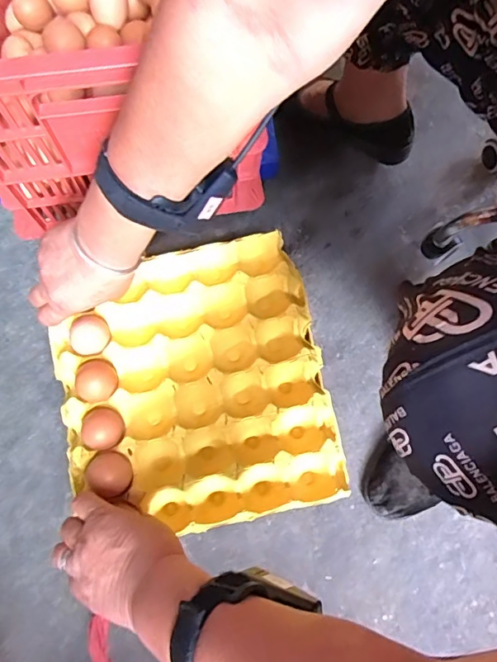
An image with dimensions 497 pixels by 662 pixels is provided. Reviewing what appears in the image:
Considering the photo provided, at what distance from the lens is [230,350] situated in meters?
0.57

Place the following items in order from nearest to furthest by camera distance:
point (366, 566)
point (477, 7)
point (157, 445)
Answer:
1. point (477, 7)
2. point (157, 445)
3. point (366, 566)

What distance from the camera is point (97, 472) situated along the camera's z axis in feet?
1.57

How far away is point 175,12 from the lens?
0.811ft

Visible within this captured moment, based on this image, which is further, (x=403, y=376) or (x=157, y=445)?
(x=157, y=445)

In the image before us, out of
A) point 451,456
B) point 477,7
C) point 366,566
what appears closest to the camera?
point 451,456

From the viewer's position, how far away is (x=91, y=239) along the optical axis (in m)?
0.41

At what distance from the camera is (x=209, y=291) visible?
552mm

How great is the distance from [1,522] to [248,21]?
0.62m

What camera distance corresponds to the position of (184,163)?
1.056 feet

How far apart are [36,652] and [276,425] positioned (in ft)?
1.30

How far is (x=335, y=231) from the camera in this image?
0.72 meters

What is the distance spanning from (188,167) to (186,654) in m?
0.31

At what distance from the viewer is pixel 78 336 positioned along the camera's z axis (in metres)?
0.52

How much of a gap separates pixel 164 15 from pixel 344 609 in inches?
25.17

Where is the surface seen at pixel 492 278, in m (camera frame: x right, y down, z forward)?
(0.114, -0.025, 0.227)

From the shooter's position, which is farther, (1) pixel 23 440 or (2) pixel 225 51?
(1) pixel 23 440

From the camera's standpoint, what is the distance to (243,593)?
0.32m

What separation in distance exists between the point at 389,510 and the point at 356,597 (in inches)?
4.64

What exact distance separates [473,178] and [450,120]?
0.11 metres

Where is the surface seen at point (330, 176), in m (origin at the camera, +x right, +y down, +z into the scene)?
(0.127, -0.239, 0.748)

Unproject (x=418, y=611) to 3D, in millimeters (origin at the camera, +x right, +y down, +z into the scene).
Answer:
(215, 353, 610)

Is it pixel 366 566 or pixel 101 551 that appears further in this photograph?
pixel 366 566
